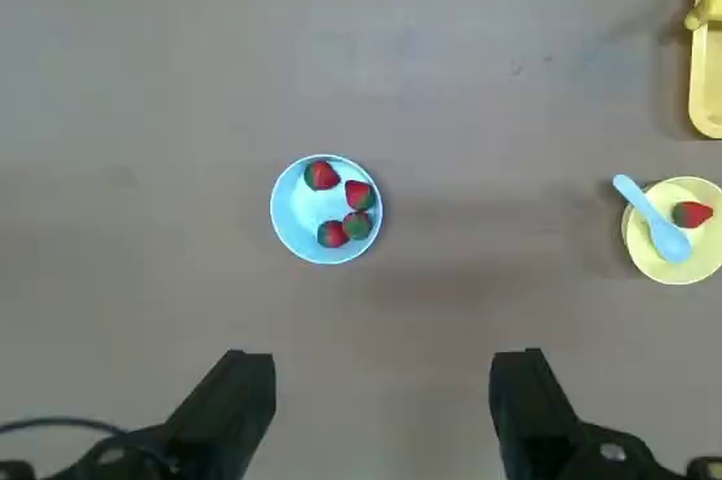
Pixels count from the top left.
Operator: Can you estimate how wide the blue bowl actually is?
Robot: 4.8 inches
